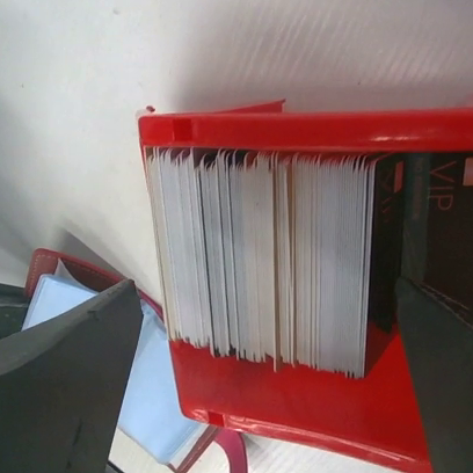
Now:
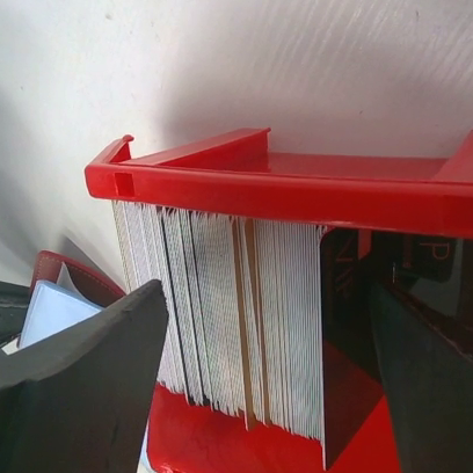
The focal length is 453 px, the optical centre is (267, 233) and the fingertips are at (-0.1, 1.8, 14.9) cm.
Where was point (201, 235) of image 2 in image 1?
[239, 181]
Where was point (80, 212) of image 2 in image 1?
[82, 204]
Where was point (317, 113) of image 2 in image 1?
[320, 85]
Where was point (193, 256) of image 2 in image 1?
[228, 201]
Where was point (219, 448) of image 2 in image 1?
[243, 394]
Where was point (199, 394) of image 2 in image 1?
[226, 345]
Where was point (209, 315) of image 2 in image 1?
[241, 264]
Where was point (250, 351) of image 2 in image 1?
[283, 294]
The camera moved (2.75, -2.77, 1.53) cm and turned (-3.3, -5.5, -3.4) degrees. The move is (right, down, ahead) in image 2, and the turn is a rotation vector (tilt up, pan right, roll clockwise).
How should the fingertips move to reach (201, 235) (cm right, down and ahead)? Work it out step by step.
Match in image 1: (239, 181)
Lens distortion: small
With the camera's turn undone = (239, 181) rotated by (3.3, 5.5, 3.4) degrees = (286, 154)
Disparity in x = 286 - 201 = 85 px
Pixels from centre = 286 - 267 = 19 px
Depth = (focal length · move right - pixels from centre · move ahead) / disparity = (453 · 2.75 - 19 · 1.53) / 85 = (1245.75 - 29.07) / 85 = 1216.68 / 85 = 14.3 cm
Right of the camera = (x - centre x) · depth / focal length = (201 - 267) · 14.3 / 453 = -2.1 cm
Down from the camera = (y - centre y) · depth / focal length = (235 - 233) · 14.3 / 453 = 0.1 cm
Offset = (right, down, depth) - fingertips = (-2.1, 0.1, 14.3) - (-0.1, 1.8, 14.9) = (-2.0, -1.7, -0.6) cm
Between the fingers? maybe
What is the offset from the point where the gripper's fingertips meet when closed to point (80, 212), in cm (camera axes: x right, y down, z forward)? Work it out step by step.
Match in image 1: (82, 204)
Lens distortion: small
With the camera's turn undone = (82, 204) rotated by (3.3, 5.5, 3.4) degrees = (133, 170)
Disparity in x = 133 - 80 = 53 px
Pixels from centre = 133 - 267 = -134 px
Depth = (focal length · move right - pixels from centre · move ahead) / disparity = (453 · 2.75 - (-134) · 1.53) / 53 = (1245.75 - (-205.02)) / 53 = 1450.77 / 53 = 27.4 cm
Right of the camera = (x - centre x) · depth / focal length = (80 - 267) · 27.4 / 453 = -11.3 cm
Down from the camera = (y - centre y) · depth / focal length = (212 - 233) · 27.4 / 453 = -1.3 cm
Offset = (right, down, depth) - fingertips = (-11.3, -1.3, 27.4) - (-0.1, 1.8, 14.9) = (-11.2, -3.1, 12.5) cm
Between the fingers? no
